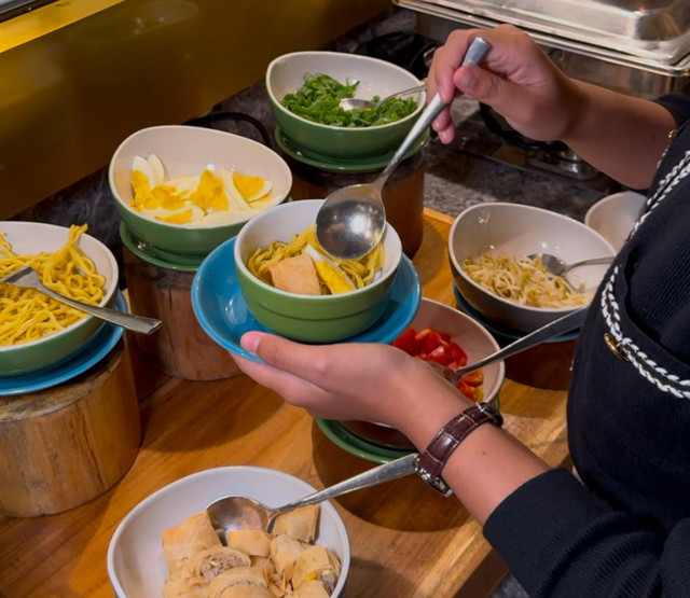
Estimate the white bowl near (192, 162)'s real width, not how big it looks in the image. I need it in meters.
0.149 meters

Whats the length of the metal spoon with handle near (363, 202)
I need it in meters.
0.199 meters

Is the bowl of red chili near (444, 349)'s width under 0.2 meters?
yes

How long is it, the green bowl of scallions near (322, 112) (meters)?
0.135 meters

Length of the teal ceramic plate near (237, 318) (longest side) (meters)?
0.170 meters

